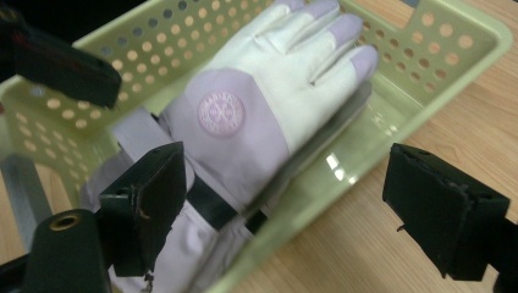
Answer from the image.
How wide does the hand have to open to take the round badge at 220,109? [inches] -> ~1.1 in
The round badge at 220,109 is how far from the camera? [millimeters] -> ~167 mm
